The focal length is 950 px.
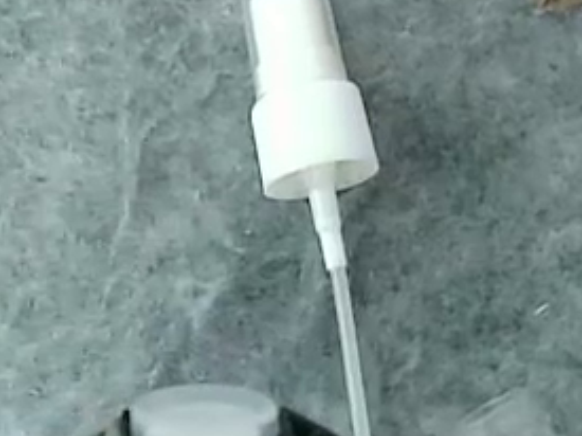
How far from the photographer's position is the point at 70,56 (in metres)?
0.20

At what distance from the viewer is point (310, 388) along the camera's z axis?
0.18m

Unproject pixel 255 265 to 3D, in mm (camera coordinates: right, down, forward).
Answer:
(-7, 9, 186)

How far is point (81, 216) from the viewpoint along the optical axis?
189 millimetres

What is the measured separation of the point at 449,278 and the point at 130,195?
6.4 centimetres

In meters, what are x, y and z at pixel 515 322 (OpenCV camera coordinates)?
(0.043, 0.020, 0.182)

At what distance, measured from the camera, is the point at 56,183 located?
0.625 ft

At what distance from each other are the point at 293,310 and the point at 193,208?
28mm

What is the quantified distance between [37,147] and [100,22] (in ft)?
0.09

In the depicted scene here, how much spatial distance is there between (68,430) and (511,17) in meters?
0.12

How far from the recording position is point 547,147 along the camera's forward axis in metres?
0.19

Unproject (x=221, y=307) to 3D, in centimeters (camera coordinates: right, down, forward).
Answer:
(-1.4, 1.7, 18.5)

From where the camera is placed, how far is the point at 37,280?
188 mm

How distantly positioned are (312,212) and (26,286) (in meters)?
0.06

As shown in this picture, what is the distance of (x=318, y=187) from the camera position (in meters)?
0.17

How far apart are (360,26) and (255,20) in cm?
2.2

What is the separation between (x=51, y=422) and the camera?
183mm

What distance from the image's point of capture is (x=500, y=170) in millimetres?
187
